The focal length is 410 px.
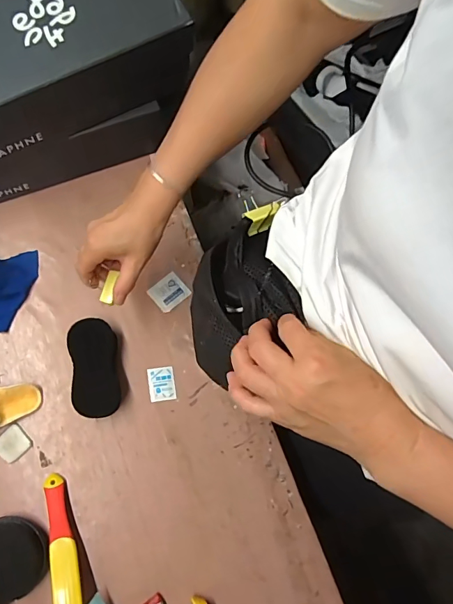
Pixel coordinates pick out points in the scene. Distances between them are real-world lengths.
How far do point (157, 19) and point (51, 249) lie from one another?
314mm

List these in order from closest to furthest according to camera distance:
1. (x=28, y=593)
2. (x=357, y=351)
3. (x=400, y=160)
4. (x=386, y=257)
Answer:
(x=400, y=160) < (x=386, y=257) < (x=357, y=351) < (x=28, y=593)

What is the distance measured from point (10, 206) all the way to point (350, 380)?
547 millimetres

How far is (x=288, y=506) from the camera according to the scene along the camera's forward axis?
1.734 feet

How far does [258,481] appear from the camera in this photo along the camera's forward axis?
20.97 inches

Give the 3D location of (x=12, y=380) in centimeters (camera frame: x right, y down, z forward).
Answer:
(-30.2, 11.2, 51.8)

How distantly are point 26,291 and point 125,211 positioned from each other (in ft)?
0.76

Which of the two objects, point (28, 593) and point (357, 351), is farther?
point (28, 593)

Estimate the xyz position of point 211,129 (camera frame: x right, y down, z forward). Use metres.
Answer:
(-0.022, -0.157, 0.402)

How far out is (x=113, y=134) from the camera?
56.5 cm

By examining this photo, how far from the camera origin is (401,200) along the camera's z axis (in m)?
0.23

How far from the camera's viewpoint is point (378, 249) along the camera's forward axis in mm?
251

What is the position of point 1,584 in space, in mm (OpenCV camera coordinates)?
(-274, 344, 430)

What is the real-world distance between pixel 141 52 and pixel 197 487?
20.83 inches

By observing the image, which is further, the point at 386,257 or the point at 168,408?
the point at 168,408

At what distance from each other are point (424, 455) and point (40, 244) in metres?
0.53

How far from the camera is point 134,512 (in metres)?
0.50

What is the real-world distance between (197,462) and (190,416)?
0.198 feet

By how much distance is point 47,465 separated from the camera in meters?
0.50

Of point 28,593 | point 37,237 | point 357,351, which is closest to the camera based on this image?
point 357,351

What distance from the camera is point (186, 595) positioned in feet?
1.58

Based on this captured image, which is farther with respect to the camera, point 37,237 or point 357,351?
point 37,237

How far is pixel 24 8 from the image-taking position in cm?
45.6
